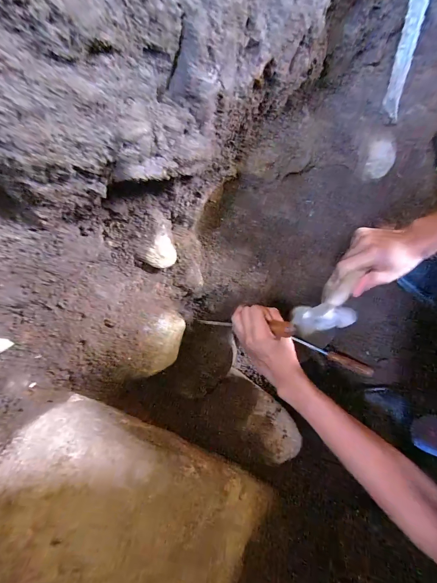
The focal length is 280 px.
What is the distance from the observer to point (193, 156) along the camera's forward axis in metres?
0.362

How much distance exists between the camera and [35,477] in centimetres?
24.1

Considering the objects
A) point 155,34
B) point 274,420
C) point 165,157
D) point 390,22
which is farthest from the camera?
point 390,22

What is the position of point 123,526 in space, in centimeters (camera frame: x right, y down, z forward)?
(-8.2, 20.7, 25.0)

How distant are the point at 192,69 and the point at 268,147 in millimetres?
235

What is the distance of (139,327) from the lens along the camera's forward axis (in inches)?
15.49

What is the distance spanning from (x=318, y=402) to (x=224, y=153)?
1.355ft

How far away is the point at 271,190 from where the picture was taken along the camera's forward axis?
55.7cm

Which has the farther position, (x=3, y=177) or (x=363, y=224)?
(x=363, y=224)

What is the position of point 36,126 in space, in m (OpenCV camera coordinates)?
(-0.154, -0.140, 0.255)

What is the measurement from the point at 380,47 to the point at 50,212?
67.3 centimetres

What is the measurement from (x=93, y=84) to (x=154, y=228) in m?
0.184

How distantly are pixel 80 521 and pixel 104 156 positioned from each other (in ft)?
1.104

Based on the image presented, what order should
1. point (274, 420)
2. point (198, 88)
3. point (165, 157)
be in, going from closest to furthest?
1. point (198, 88)
2. point (165, 157)
3. point (274, 420)

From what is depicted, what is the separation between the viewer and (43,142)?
26.3 centimetres

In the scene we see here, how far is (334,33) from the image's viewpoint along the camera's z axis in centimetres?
47.1

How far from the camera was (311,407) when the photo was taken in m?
0.396

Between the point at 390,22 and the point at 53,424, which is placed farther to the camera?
the point at 390,22

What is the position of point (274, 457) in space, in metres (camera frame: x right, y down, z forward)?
(0.085, 0.246, 0.410)

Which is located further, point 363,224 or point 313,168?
point 363,224

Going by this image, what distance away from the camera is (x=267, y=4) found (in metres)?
0.323

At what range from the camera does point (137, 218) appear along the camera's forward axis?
0.432 meters

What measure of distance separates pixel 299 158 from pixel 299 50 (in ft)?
0.583
